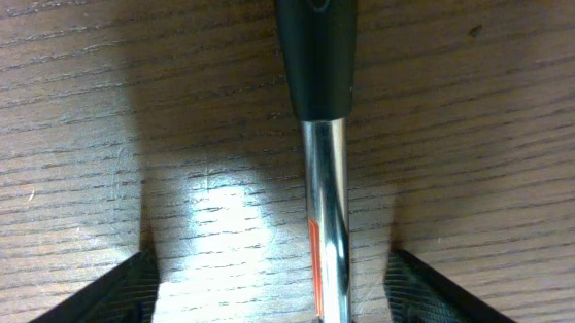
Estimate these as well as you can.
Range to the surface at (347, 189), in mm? 83
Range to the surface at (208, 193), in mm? 86
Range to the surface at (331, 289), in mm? 95
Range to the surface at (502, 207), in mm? 91
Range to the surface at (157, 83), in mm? 73
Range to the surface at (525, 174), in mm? 87
